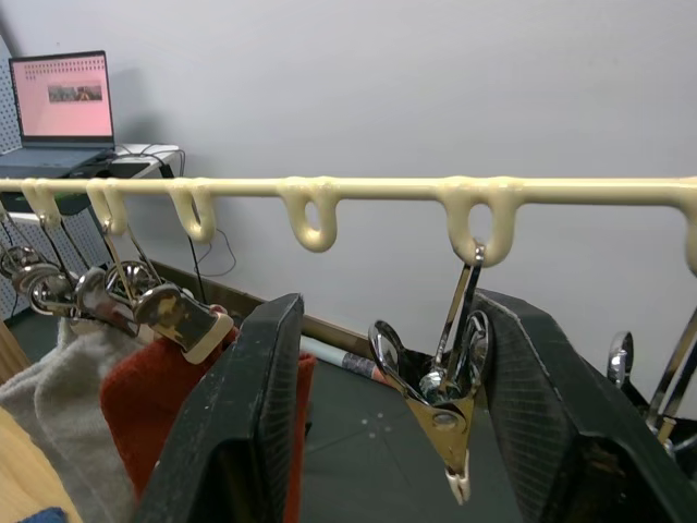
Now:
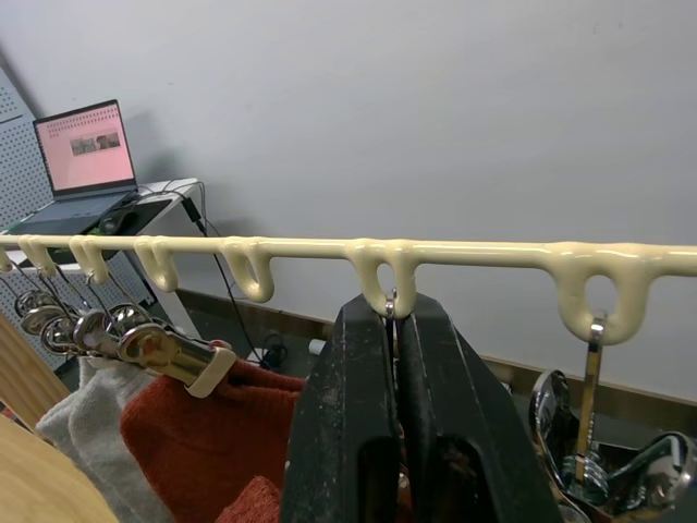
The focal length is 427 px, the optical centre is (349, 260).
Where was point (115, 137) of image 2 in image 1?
[98, 91]
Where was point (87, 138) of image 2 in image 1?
[67, 87]
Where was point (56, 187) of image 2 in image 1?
[25, 133]
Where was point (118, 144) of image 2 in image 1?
[100, 98]
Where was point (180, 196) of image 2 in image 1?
[158, 161]
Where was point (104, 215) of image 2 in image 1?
[74, 168]
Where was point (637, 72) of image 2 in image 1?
[624, 108]
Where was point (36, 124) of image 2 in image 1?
[12, 63]
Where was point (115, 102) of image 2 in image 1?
[103, 54]
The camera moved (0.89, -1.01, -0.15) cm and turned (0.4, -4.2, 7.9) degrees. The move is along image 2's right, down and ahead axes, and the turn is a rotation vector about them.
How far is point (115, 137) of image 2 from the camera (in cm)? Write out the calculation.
Match in image 1: (98, 91)
Lens distortion: small
Corrected for the turn = (98, 91) rotated by (-0.4, 4.2, -7.9) degrees = (120, 134)
Parallax in x = 120 - 115 = 5 px, too small to triangulate
Estimated depth ≈ 107.4 cm
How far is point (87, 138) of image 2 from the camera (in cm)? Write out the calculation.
Match in image 1: (67, 87)
Lens distortion: small
Corrected for the turn = (67, 87) rotated by (-0.4, 4.2, -7.9) degrees = (91, 135)
Parallax in x = 91 - 87 = 4 px, too small to triangulate
Estimated depth ≈ 108.7 cm
